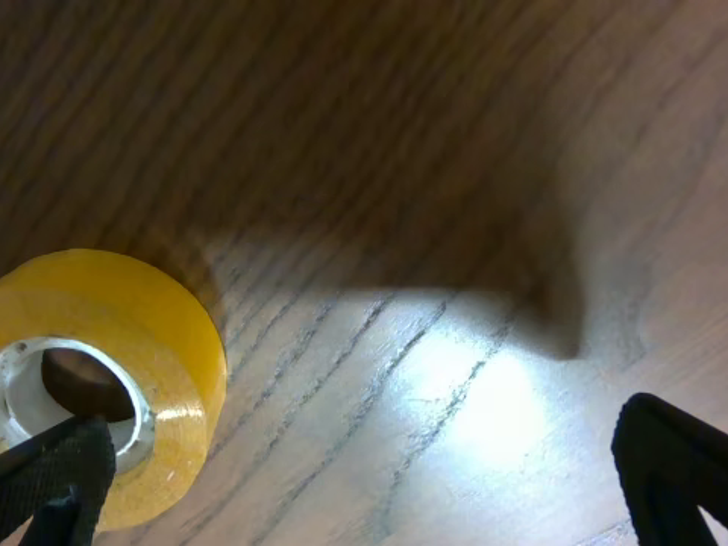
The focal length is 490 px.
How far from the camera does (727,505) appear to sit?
2.70 inches

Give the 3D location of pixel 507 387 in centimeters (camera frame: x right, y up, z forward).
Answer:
(3.2, -2.6, 11.2)

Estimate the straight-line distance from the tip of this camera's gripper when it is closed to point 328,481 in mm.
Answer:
31

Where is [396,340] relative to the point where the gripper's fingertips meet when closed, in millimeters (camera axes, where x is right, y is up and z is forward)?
(11, 20, 12)

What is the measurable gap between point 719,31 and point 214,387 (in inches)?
4.44

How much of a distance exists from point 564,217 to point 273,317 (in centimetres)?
6.2

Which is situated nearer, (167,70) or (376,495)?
(167,70)

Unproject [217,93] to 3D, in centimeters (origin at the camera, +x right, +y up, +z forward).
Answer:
(-2.6, 3.2, 8.6)

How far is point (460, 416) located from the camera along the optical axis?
115 millimetres

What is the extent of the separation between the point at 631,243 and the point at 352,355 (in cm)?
6.2

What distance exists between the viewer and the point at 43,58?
82mm

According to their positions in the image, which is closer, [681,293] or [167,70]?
[167,70]

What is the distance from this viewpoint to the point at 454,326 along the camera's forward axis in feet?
0.348

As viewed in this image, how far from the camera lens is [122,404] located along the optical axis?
0.354 ft

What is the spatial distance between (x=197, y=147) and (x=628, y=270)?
89 millimetres

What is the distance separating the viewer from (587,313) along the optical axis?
10.6cm

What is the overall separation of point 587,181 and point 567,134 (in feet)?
0.034

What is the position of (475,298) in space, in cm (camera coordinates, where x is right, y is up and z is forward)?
(2.3, -0.5, 10.4)

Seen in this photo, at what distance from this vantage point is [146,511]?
9.8cm

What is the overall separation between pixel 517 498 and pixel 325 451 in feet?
0.166

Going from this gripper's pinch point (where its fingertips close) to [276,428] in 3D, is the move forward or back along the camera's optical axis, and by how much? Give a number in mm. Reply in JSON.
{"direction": "forward", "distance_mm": 19}

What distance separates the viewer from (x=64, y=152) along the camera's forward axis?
0.290 ft

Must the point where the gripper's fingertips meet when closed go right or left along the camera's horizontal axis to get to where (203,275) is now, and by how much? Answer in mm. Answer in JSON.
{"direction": "left", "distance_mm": 28}

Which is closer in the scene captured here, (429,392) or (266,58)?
(266,58)

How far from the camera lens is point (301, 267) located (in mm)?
99
